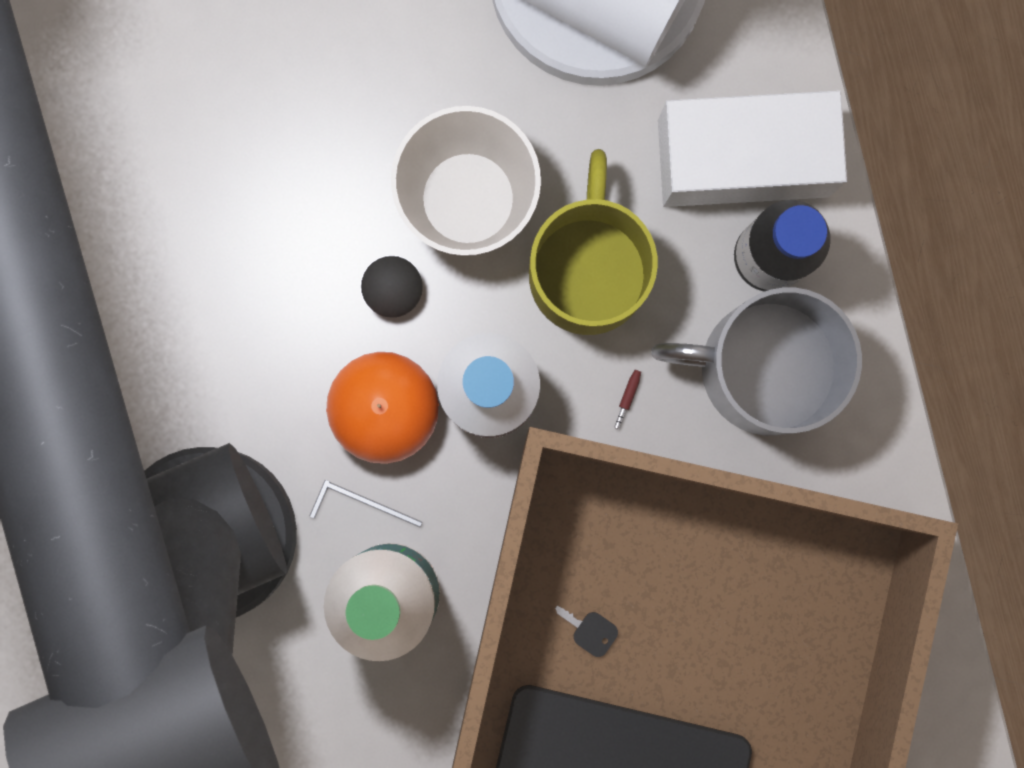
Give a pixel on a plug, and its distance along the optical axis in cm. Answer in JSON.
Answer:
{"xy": [628, 396], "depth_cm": 137.3}

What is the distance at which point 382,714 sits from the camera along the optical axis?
1371 mm

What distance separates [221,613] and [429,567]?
0.29m

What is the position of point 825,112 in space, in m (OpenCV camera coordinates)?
(0.193, -0.167, 1.310)

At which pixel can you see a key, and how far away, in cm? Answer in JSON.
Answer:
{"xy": [591, 632], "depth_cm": 136.8}

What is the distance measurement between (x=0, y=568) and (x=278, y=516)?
0.622ft

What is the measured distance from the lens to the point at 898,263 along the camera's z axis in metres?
2.25

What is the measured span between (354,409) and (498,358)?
12.0 centimetres

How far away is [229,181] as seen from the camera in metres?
1.38

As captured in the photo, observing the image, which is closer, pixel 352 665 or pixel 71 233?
pixel 71 233

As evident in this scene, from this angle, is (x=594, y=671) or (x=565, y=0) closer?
(x=565, y=0)

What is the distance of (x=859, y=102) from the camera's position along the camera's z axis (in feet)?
7.42

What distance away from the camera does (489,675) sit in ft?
4.11

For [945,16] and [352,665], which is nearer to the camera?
[352,665]

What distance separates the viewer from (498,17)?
137.8 centimetres

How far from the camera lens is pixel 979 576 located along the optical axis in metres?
2.24

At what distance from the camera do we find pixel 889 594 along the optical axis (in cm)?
136.6

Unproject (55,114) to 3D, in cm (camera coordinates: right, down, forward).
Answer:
(-29.8, -17.6, 138.6)

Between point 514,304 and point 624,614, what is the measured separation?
0.21m
